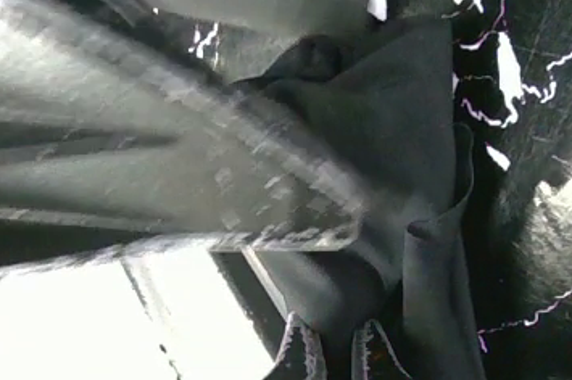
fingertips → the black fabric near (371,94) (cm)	5.6
